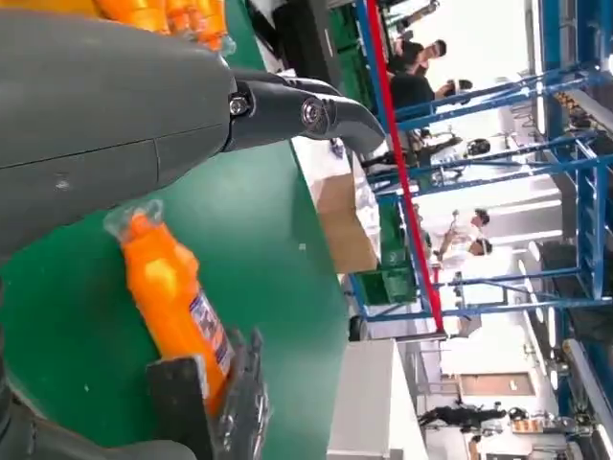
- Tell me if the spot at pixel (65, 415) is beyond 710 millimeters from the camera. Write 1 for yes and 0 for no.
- 0
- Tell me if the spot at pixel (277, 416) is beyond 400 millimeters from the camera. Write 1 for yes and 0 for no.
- 1
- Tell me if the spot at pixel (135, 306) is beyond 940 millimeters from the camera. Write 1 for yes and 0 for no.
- 0
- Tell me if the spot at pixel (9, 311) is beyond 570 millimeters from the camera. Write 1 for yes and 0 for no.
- 0
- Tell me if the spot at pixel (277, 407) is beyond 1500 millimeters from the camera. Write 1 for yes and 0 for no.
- 0
